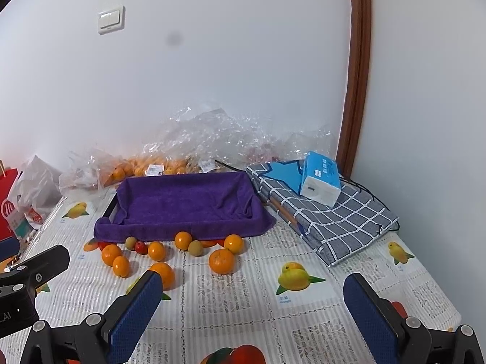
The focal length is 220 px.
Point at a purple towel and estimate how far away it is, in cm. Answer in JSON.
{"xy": [217, 205], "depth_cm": 48.8}
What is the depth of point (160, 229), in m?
0.383
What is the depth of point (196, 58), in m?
0.531
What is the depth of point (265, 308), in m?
0.298
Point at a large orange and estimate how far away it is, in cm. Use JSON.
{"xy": [221, 261], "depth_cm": 33.9}
